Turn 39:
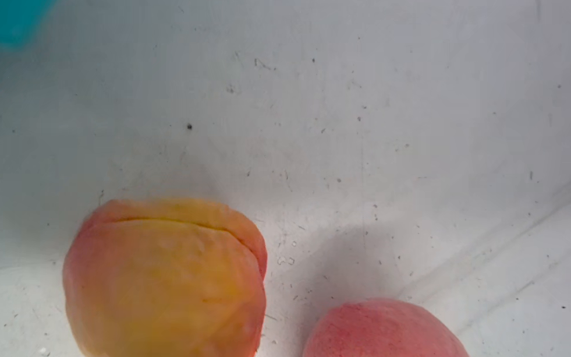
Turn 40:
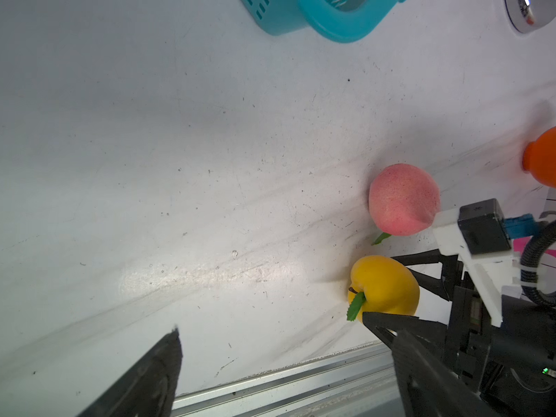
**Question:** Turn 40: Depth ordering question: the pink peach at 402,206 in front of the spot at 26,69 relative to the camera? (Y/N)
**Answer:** N

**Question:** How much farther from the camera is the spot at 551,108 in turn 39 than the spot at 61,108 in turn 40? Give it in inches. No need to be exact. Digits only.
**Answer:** 4

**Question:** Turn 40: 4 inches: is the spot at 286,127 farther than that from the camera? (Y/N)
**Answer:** Y

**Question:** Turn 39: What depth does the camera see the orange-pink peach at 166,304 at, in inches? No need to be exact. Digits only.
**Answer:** 4

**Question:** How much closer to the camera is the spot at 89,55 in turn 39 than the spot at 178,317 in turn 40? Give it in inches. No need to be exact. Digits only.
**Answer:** 3

